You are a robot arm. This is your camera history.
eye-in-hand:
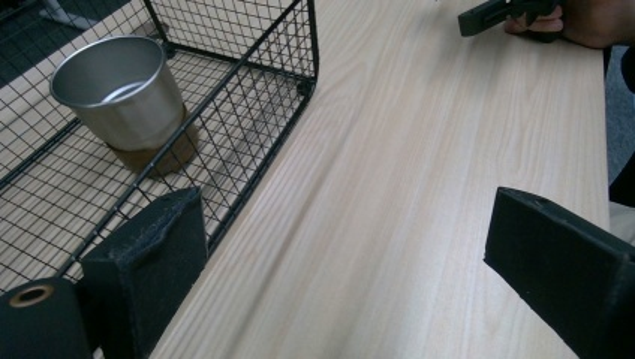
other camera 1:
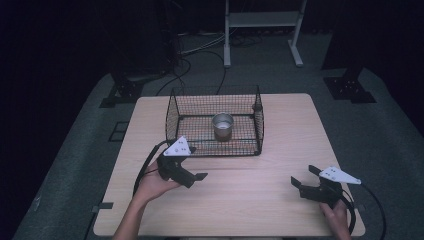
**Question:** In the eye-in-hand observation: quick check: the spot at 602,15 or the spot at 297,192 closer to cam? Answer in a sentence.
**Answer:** For the spot at 602,15 versus the spot at 297,192, closer to the camera is the spot at 297,192.

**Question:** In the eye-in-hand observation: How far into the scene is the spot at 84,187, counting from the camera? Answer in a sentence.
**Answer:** The image puts the spot at 84,187 at a depth of 284 millimeters.

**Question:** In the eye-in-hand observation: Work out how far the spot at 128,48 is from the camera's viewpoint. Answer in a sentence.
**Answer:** Measured from the camera, the spot at 128,48 is 252 millimeters away.

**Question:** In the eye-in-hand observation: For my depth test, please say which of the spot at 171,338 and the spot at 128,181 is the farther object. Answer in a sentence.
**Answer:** Between the spot at 171,338 and the spot at 128,181, the object deeper in the scene is the spot at 128,181.

